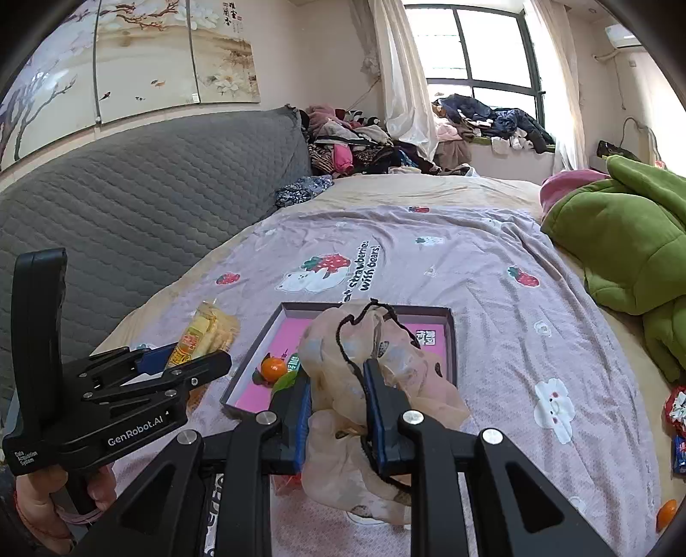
Say whether the spot at x=134, y=294 is located less than 0.34 m from the camera that shot this.
=> no
Give me the range from the camera to the pouch at x=336, y=391. Give it in meters. A rough figure will do. Number only.
=> 0.10
What's the depth of the spot at x=172, y=422 in this frame? Give it in meters. A rough figure will do. Number only.
=> 0.10
From where this photo was taken, how far away is the spot at x=333, y=113? Give it in meters. A rough figure will do. Number only.
=> 1.67
Along the viewing direction, how far away is the spot at x=161, y=361? Give it in meters. A rough figure will do. Number only.
=> 0.17
Guess how far the spot at x=470, y=243 is from the lens. Give it in meters. A rough figure will do. Number only.
=> 0.59
Is it the case that the spot at x=185, y=162 is closer to the camera than the spot at x=263, y=176?
=> yes
